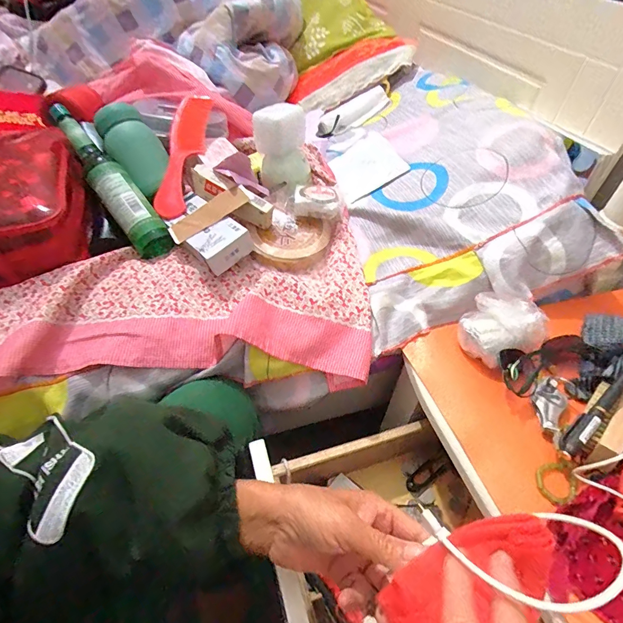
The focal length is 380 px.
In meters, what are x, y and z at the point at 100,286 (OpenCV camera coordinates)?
(-0.252, -0.030, 0.454)

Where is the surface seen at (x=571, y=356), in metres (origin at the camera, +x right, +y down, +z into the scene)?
(0.301, 0.052, 0.441)

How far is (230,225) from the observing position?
46.7 centimetres

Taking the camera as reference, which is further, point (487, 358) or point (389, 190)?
point (389, 190)

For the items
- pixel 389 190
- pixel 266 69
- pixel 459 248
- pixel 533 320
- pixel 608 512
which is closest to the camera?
pixel 608 512

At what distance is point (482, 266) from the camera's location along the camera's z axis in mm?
477

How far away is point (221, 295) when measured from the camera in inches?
18.15

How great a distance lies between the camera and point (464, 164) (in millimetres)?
549

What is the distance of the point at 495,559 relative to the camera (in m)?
0.237

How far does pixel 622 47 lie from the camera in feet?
1.643

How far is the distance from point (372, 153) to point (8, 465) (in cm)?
62.1

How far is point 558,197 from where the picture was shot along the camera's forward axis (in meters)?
0.488

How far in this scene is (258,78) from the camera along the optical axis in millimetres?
674

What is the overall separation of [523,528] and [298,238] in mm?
392

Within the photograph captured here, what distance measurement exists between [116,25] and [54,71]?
192mm

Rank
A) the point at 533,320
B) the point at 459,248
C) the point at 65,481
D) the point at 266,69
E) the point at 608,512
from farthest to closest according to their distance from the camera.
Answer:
the point at 266,69 > the point at 459,248 > the point at 533,320 > the point at 608,512 > the point at 65,481

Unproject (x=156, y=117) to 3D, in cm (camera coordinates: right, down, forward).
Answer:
(-23.6, -29.5, 57.8)

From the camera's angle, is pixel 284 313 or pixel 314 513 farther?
pixel 284 313

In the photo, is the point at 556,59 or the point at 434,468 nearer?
the point at 434,468

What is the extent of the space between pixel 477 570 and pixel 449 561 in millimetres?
16

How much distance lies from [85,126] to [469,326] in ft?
1.979

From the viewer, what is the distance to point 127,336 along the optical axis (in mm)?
415

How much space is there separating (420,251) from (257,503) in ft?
1.226
